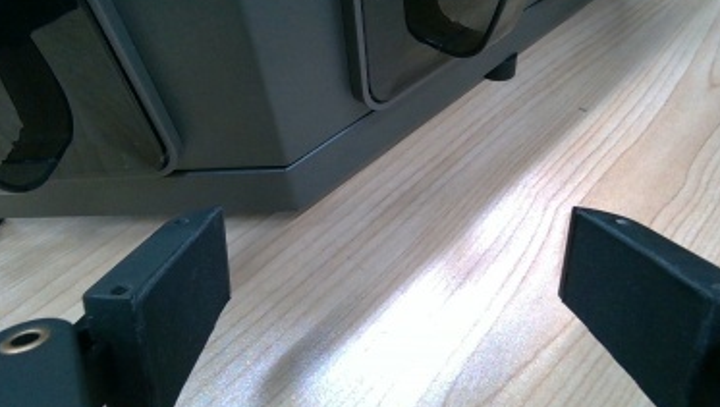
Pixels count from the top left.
please estimate depth for the counter at (489, 230)
Round it. ~20 centimetres
Depth of the spot at (695, 35) from the viewer? Round it. ~31 centimetres
distance from camera to the spot at (471, 49)? Round it. ~19 centimetres
Say whether the spot at (236, 107) is located less than 30 centimetres from the camera that shot this. Yes
Find the depth of the spot at (471, 22). Round it. ~19 centimetres
What is the distance between the camera and the spot at (24, 14)? Round it. ~14 centimetres
